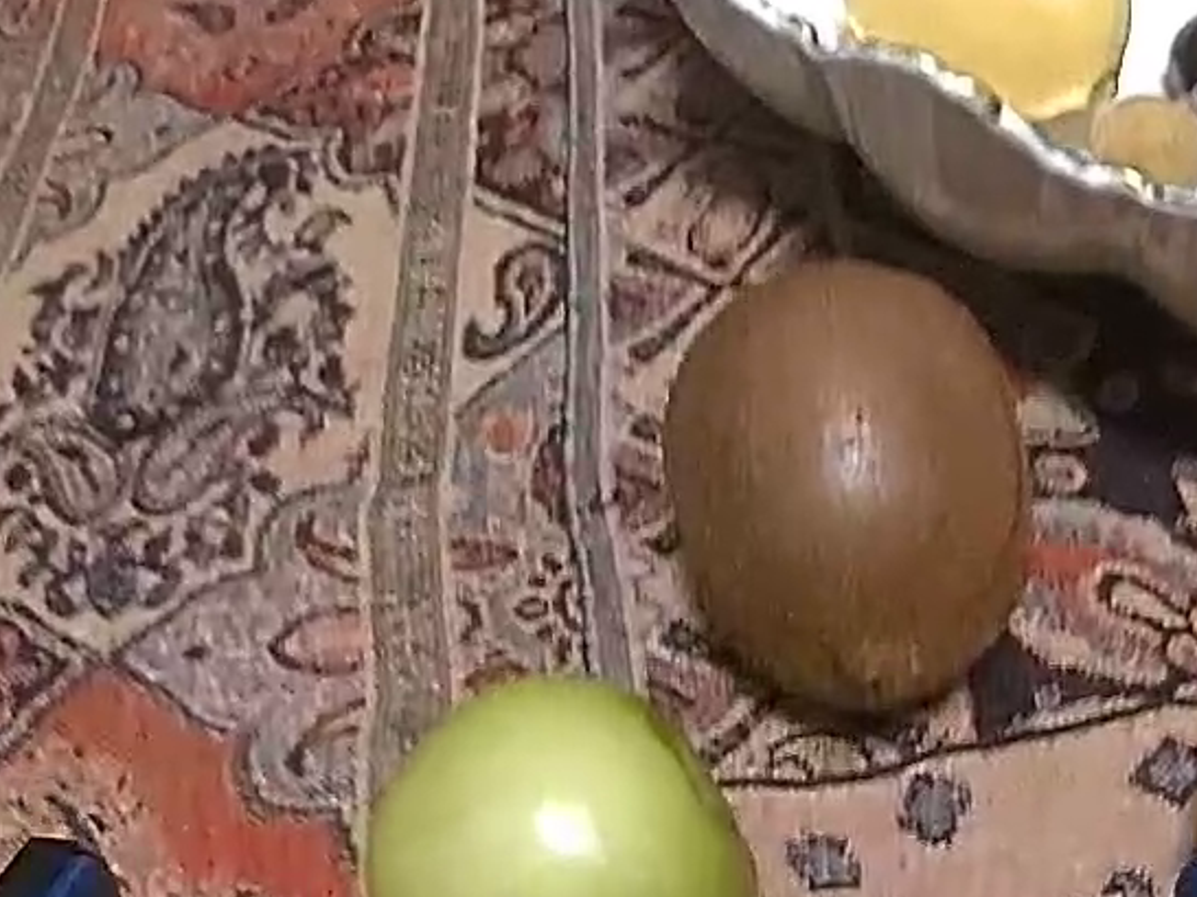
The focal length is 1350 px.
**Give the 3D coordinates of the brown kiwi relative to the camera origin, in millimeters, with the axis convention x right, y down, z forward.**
(26, 1, 171)

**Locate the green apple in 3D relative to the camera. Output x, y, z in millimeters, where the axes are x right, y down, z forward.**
(-10, 44, 149)

